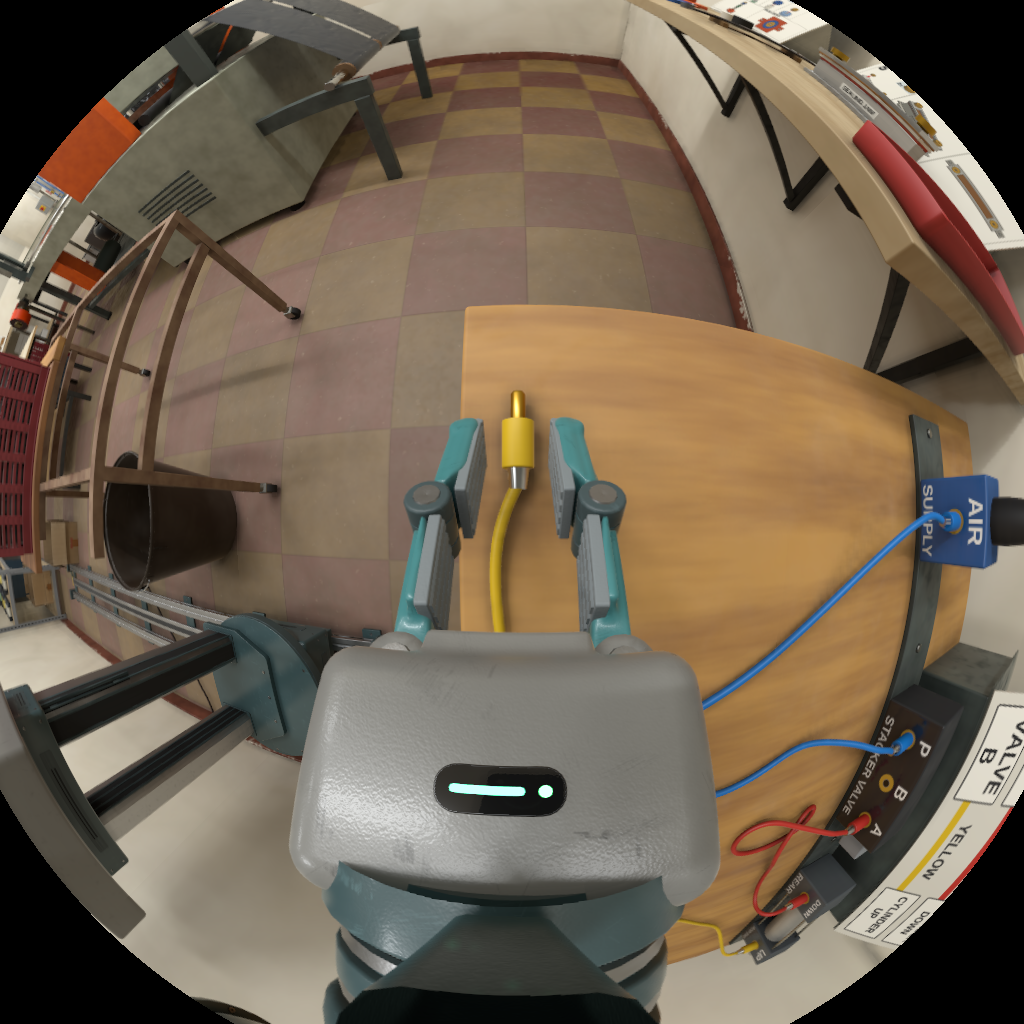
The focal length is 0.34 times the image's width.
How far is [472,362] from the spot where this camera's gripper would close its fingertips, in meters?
0.082

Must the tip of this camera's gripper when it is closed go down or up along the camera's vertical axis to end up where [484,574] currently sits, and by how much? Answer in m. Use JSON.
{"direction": "down", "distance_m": 0.052}

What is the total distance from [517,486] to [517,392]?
0.048 m

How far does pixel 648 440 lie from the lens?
17.8 centimetres

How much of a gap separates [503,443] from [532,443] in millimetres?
14

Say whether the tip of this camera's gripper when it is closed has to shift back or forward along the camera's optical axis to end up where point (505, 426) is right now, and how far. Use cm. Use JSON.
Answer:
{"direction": "forward", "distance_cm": 3.2}

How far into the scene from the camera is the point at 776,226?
54.6cm

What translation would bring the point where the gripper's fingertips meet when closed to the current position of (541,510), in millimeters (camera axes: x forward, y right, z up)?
(45, 13, -18)

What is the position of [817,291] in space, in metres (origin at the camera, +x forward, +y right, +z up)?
(0.498, 0.743, 0.536)

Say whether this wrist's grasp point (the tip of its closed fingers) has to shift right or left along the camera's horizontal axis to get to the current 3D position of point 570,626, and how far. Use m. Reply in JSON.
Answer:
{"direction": "right", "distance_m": 0.030}

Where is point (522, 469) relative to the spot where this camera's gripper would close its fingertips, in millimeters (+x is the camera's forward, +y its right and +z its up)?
(33, 3, 1)

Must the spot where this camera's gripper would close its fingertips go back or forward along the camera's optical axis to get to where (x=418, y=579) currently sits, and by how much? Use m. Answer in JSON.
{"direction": "back", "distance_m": 0.052}

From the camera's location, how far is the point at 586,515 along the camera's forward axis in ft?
0.330

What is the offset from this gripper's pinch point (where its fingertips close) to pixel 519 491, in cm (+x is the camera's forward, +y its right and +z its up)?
(3.6, 0.2, -0.9)

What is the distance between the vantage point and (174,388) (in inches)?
37.80

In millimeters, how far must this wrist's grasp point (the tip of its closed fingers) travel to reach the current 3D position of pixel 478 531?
58

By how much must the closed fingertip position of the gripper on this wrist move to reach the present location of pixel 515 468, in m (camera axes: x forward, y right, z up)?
(0.032, 0.000, 0.002)

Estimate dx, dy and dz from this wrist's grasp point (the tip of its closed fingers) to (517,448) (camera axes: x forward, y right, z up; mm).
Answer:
(30, 1, 11)

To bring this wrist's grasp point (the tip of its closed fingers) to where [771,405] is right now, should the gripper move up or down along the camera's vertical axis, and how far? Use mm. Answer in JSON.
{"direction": "up", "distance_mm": 49}
